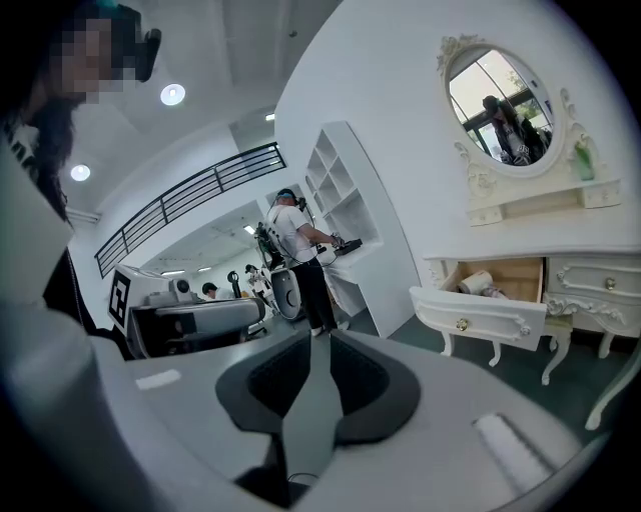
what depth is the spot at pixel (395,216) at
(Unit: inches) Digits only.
45
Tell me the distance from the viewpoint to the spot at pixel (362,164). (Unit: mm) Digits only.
1058
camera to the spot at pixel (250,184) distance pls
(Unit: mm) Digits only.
2731
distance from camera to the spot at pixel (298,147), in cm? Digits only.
202
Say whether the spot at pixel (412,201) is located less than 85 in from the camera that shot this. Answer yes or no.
yes
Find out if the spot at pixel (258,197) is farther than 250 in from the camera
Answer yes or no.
no
